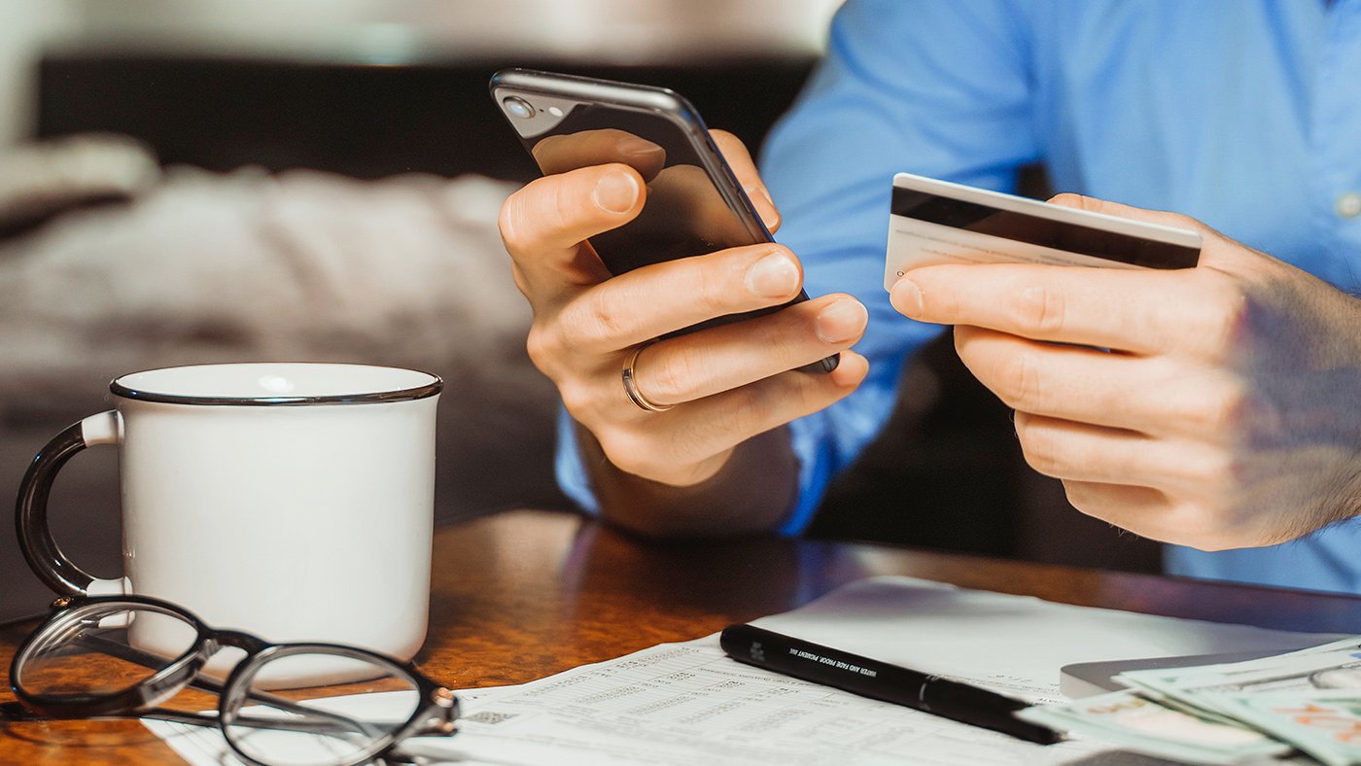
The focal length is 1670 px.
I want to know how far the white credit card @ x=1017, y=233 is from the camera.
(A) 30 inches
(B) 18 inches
B

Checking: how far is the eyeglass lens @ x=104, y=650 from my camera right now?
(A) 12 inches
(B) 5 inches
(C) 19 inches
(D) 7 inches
C

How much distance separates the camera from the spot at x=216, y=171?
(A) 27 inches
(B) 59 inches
A

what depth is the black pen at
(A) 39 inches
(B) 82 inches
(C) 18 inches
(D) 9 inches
C

